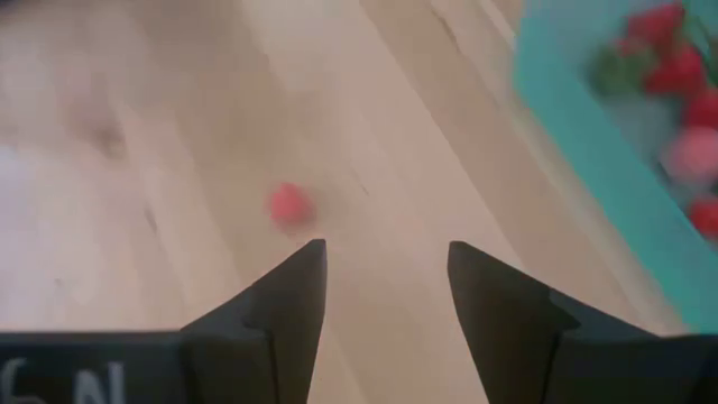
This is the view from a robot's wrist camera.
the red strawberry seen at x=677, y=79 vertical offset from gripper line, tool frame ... Up by 4.9 centimeters
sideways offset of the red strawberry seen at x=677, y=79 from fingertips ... Right by 21.0 centimeters
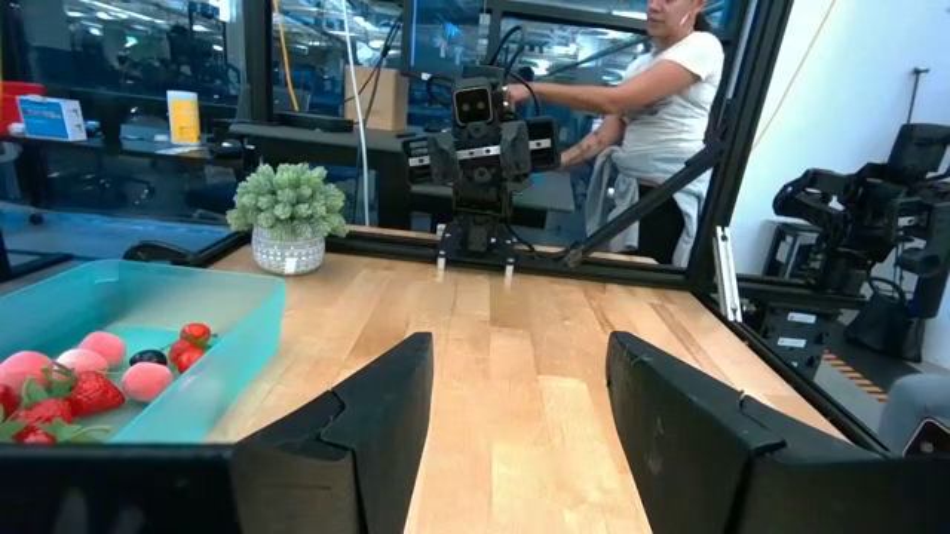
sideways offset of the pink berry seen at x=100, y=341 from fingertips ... Left by 32.7 centimeters
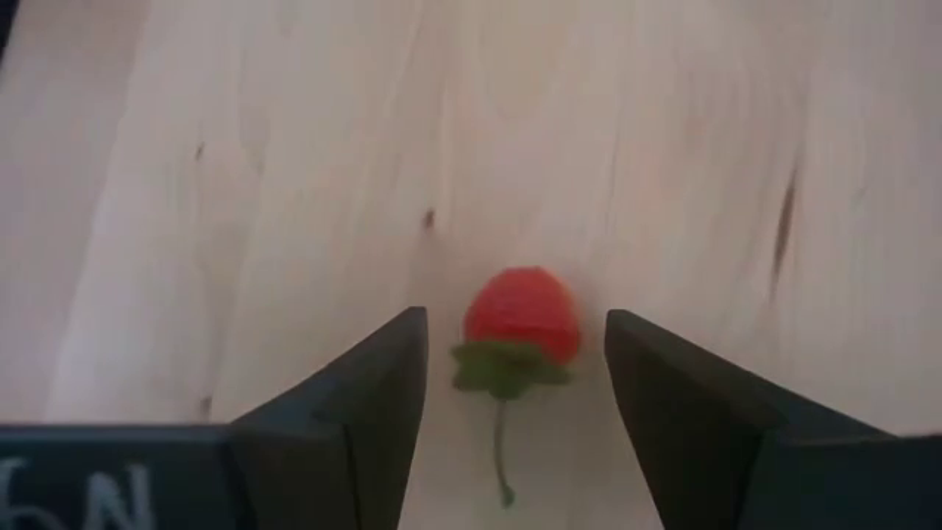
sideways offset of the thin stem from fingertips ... Left by 0.2 centimeters
